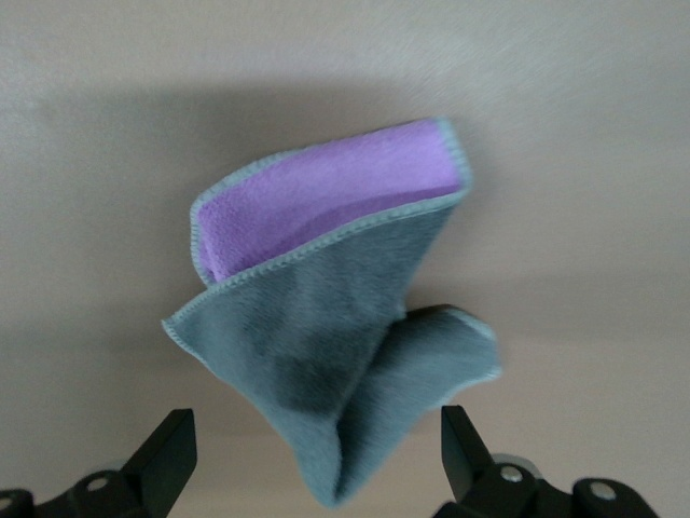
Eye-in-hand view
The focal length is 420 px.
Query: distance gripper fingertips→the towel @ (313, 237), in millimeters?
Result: 80 mm
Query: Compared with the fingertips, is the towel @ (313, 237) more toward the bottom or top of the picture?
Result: top
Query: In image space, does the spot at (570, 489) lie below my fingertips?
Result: yes
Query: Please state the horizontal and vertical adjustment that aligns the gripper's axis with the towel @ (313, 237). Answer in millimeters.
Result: 5 mm left; 66 mm up
